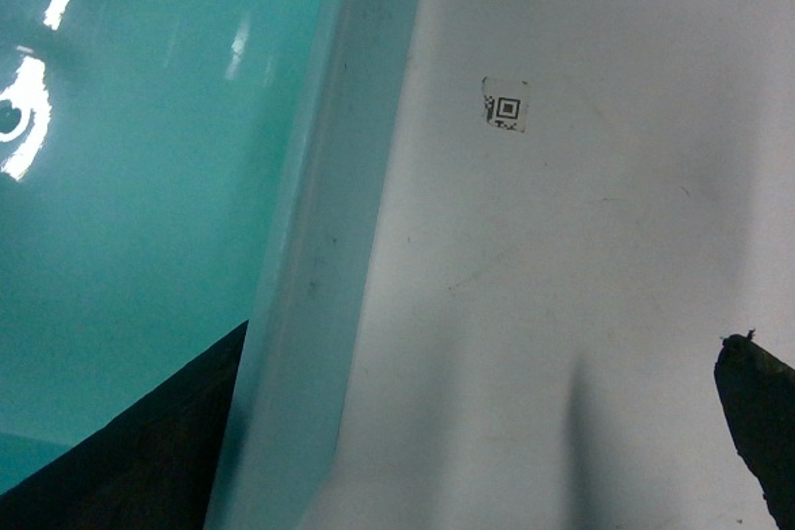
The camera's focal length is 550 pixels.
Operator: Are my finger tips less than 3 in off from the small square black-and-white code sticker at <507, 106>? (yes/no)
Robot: No
